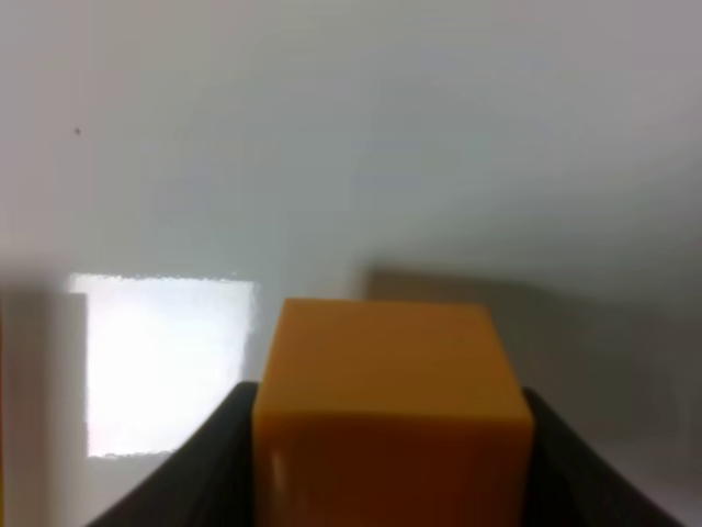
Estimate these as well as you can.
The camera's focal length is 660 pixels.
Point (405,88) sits 15.0 cm from the camera.
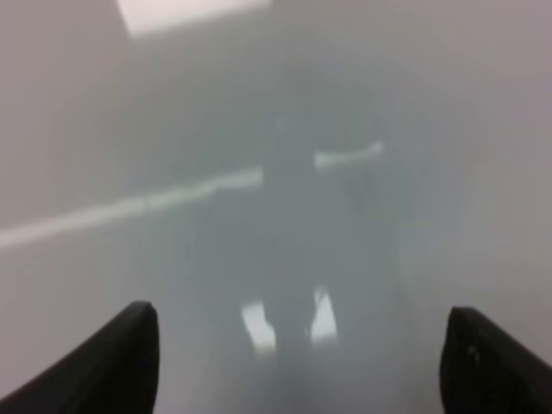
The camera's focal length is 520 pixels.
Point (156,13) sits 21.2 cm from the camera.
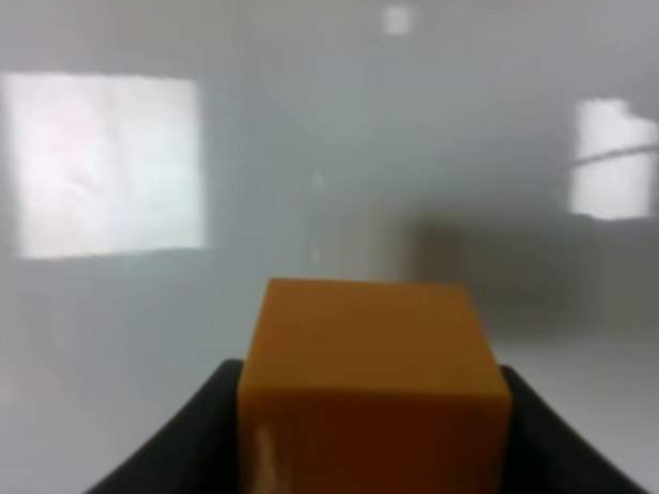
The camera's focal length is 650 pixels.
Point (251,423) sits 10.0 cm from the camera.
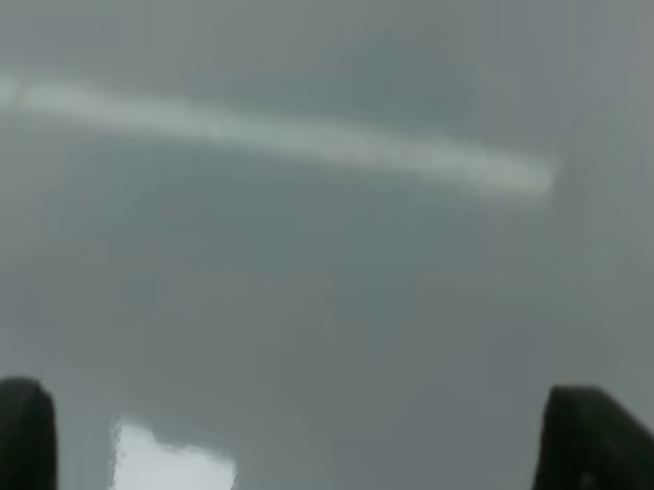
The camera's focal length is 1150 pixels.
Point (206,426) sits 26.0 cm from the camera.
